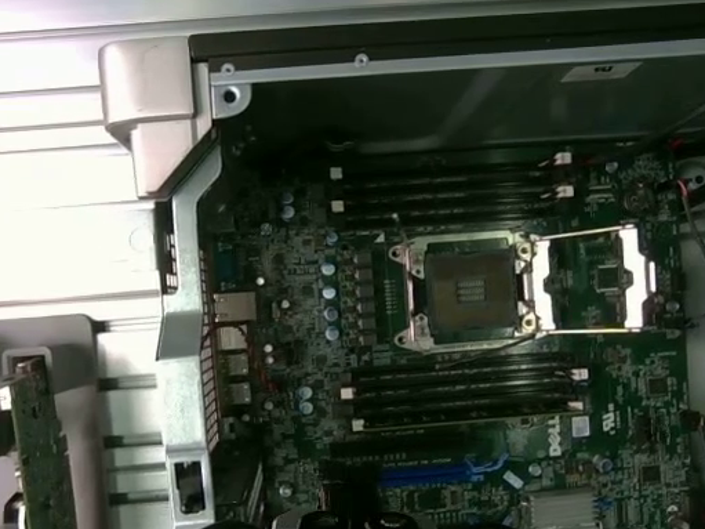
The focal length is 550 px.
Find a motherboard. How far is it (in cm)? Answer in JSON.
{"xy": [451, 326], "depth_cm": 35.2}
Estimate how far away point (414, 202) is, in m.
0.35
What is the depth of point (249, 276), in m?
0.35
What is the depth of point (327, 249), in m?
0.35
